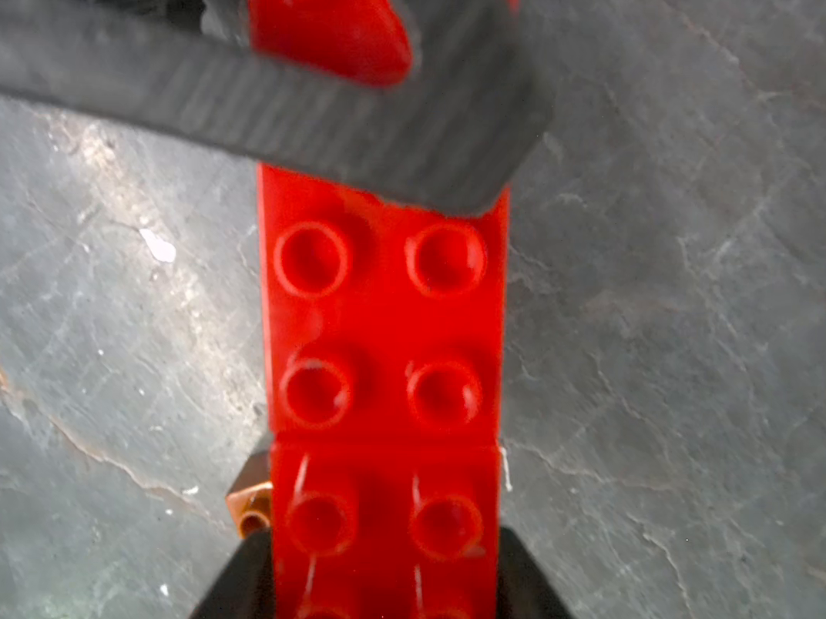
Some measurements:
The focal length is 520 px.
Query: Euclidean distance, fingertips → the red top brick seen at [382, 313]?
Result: About 53 mm.
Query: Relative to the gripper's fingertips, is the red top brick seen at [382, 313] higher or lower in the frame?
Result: Higher.
